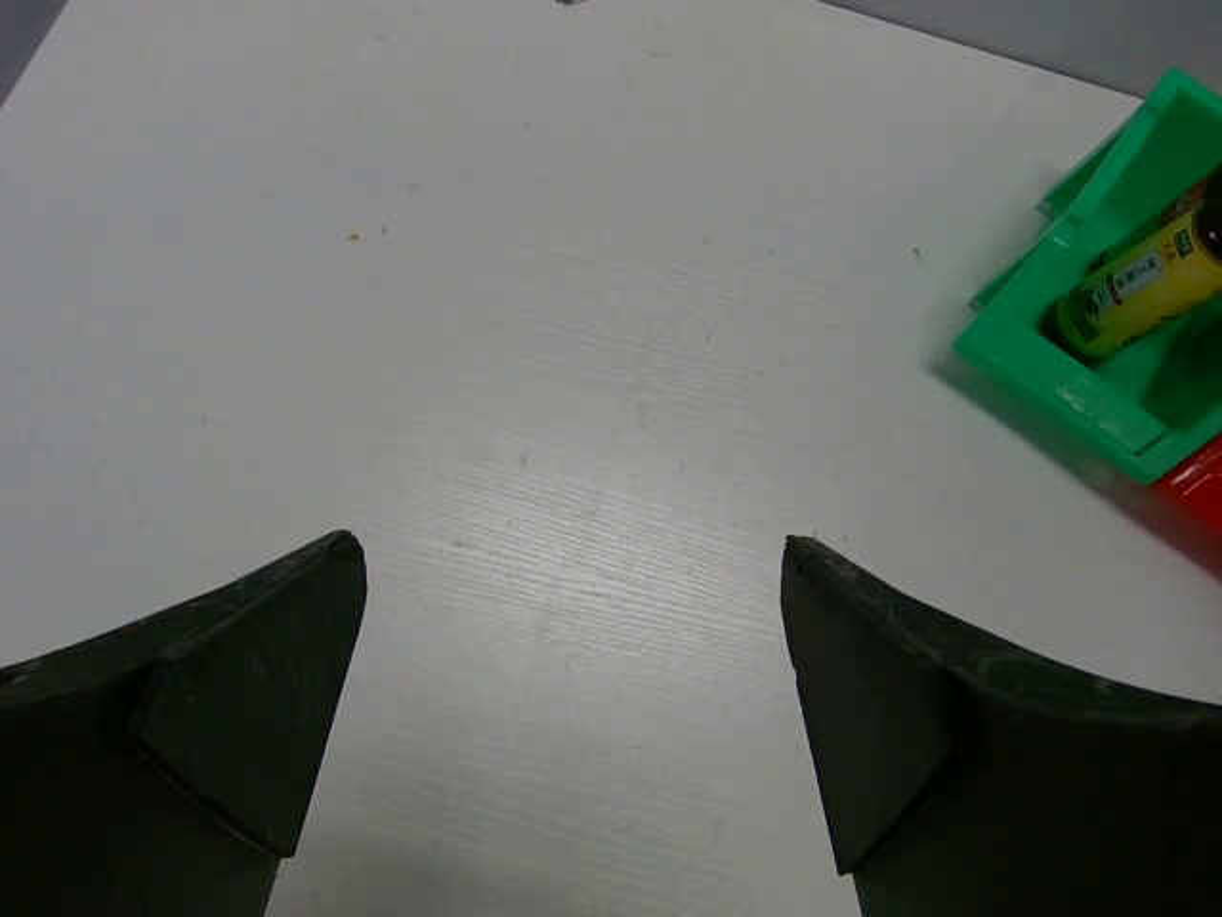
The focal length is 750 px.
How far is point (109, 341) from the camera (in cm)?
36.6
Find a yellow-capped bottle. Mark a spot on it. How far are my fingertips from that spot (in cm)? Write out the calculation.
Where the fingertips would meet: pixel (569, 550), depth ≈ 14.9 cm
Yellow-capped bottle: pixel (1169, 272), depth ≈ 34.3 cm
Ahead = object depth − fingertip depth = 34.3 − 14.9 = 19.4 cm
Right of the fingertips ≈ 27.1 cm
Down from the fingertips ≈ -10.6 cm
Straight-line distance = √(ahead² + right² + down²) = √(19.4² + 27.1² + (-10.6)²) = 35.0 cm
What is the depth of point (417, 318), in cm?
38.7
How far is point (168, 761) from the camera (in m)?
0.084
